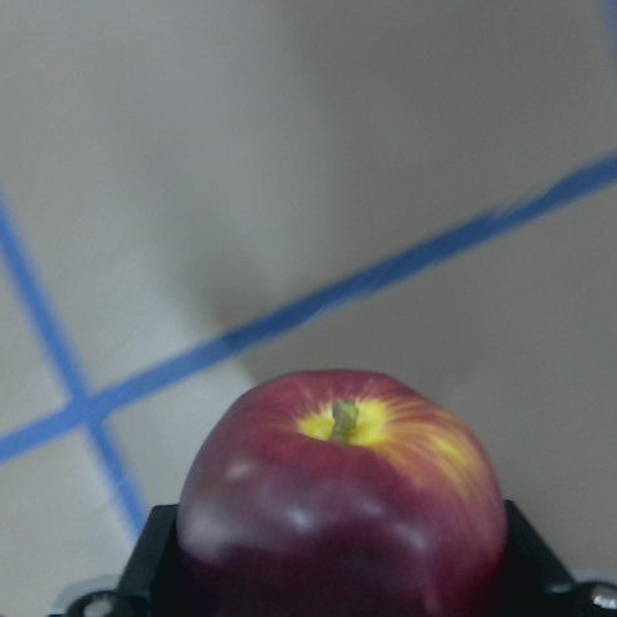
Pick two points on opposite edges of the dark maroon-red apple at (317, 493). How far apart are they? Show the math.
Real span ≈ 8.4 cm
Endpoints: (183, 493), (500, 493)
Span in the image = 500 - 183 = 317 px
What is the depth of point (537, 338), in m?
0.234
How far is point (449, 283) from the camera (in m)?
0.232
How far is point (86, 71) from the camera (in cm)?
22.2
